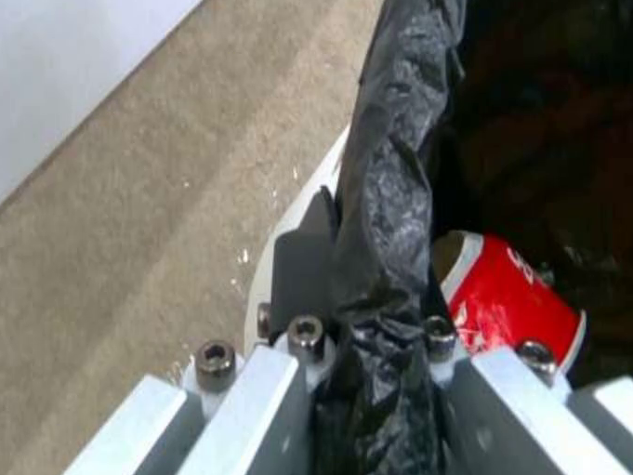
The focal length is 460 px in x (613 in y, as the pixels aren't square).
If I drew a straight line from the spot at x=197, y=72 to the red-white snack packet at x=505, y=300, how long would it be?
About 468 millimetres.
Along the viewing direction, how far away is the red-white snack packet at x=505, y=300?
Depth: 239 millimetres.
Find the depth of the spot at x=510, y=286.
Roughly 245 millimetres from the viewpoint.
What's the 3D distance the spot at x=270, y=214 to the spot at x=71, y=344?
Straight line: 233 millimetres.
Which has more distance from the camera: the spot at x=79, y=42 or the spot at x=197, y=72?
The more distant is the spot at x=197, y=72.
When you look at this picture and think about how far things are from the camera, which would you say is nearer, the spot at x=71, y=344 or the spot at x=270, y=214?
Should be the spot at x=71, y=344.
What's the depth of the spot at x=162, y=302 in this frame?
I'd estimate 462 millimetres.
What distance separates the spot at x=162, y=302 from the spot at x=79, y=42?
Close to 209 millimetres.
